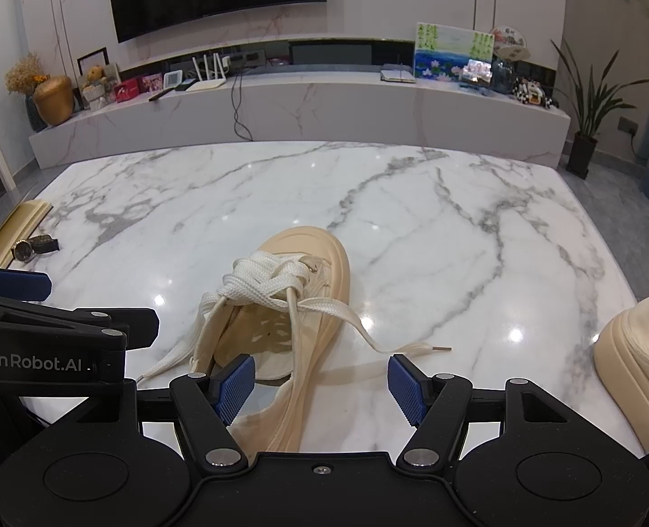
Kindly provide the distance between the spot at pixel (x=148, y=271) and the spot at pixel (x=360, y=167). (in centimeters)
34.8

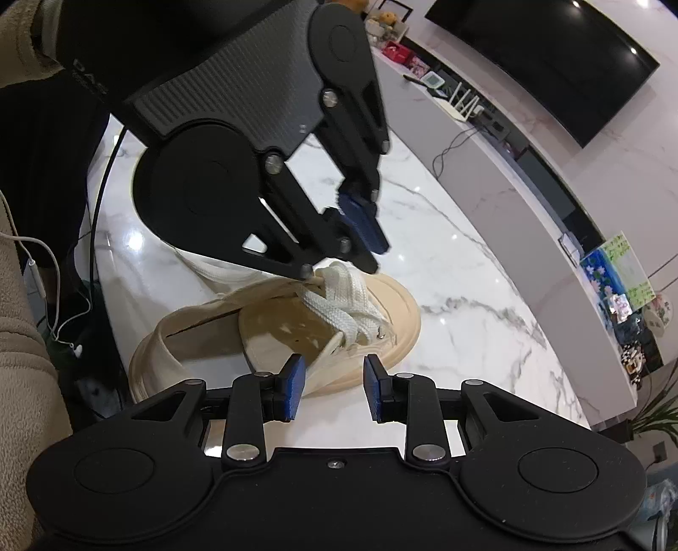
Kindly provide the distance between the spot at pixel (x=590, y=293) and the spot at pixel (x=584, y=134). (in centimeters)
72.1

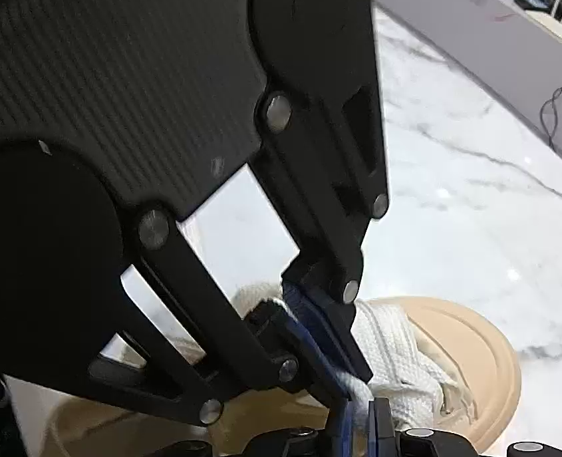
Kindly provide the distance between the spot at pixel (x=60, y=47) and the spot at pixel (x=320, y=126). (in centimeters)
7.0

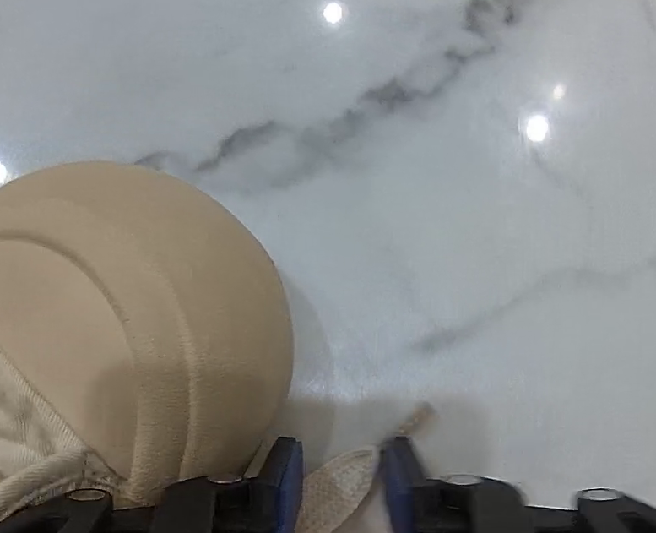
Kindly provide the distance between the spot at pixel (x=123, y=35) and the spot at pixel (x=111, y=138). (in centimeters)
3.6

